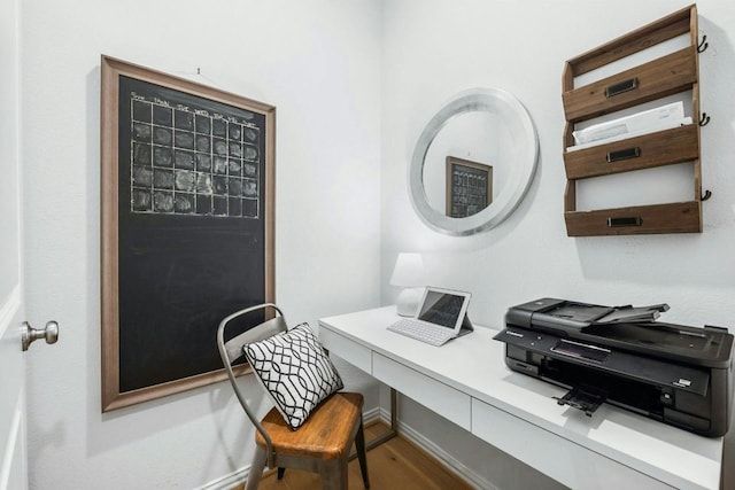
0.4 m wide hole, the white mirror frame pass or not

nope

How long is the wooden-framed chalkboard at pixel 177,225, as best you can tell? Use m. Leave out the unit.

1.07

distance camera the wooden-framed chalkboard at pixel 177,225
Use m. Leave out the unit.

1.32

